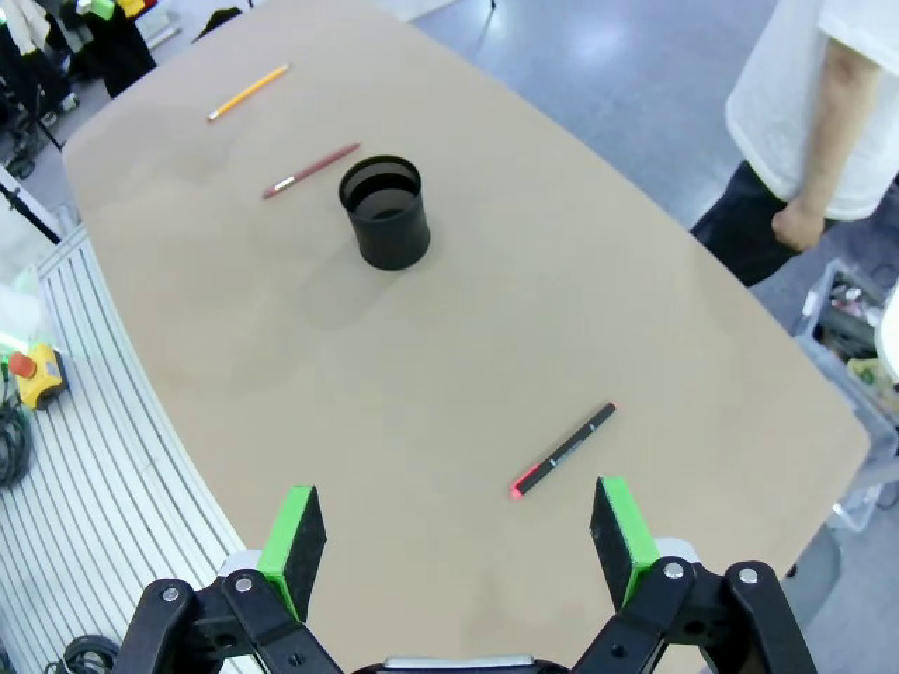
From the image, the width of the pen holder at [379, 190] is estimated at 7.1 centimeters.
